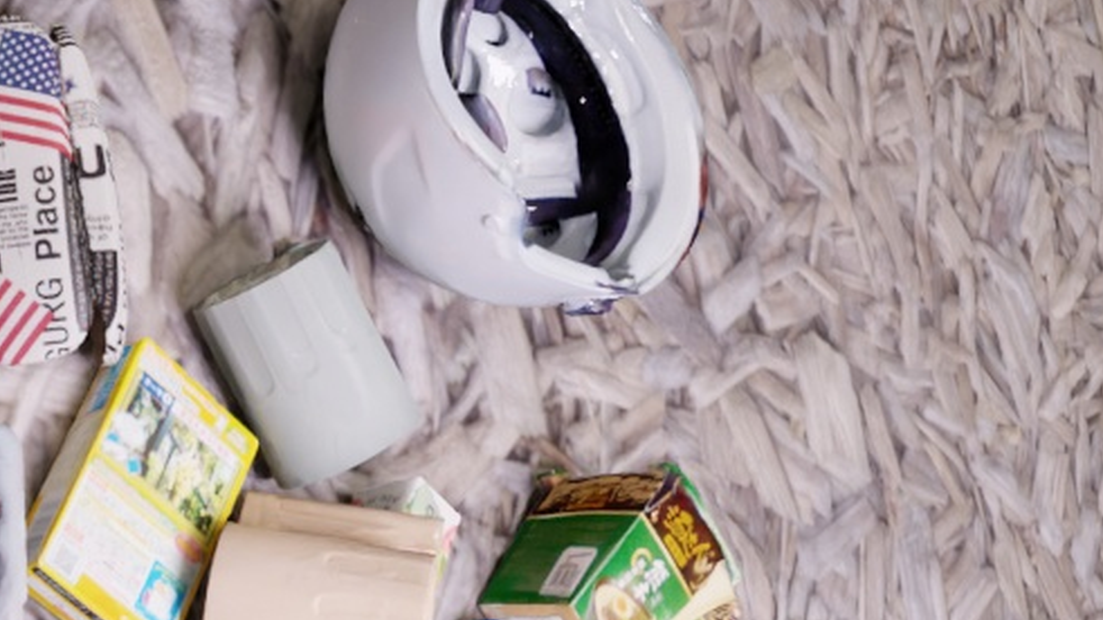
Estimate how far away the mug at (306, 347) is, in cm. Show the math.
Edges: (258, 267), (361, 465)
Physical size ≈ 11.6 cm
Size in pixels = √((361 - 258)² + (465 - 267)²) = 223 px
Focal length ≈ 2060 px
Distance = focal length × physical size / size in pixels = 2060 × 11.6 / 223 = 107.2 cm
